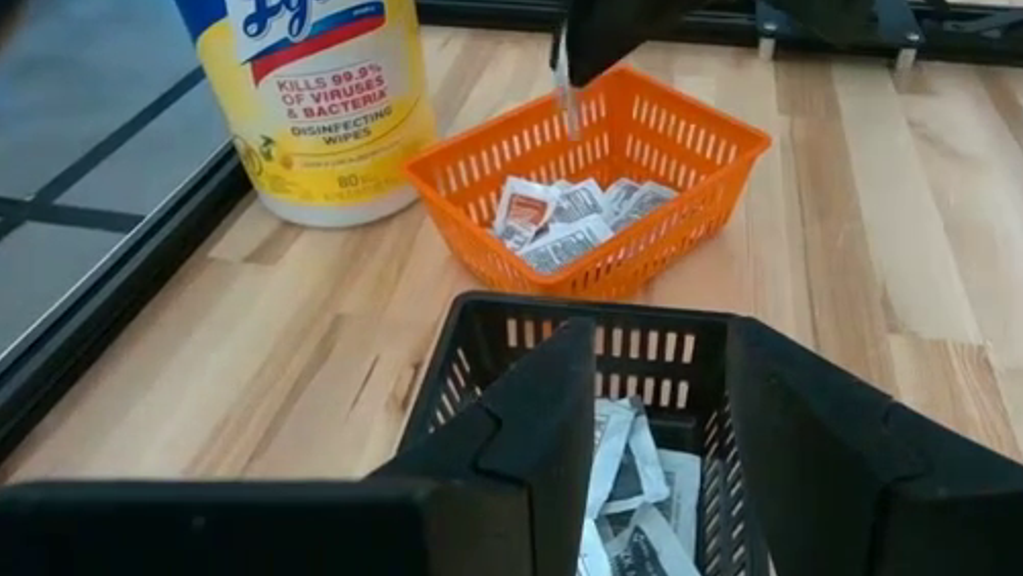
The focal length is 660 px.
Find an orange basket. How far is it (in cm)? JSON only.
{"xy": [707, 139], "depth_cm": 36.6}
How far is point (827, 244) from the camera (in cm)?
36.8
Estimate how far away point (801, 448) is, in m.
0.076
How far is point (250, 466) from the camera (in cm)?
26.6
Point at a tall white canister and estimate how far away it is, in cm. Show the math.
Position in the image: (299, 27)
Endpoints: (198, 52), (412, 10)
Size in the image = √((412 - 198)² + (52 - 10)²) = 218 px
Actual size ≈ 10.2 cm
Depth = focal length × actual size / size in the image = 660 × 10.2 / 218 = 30.9 cm
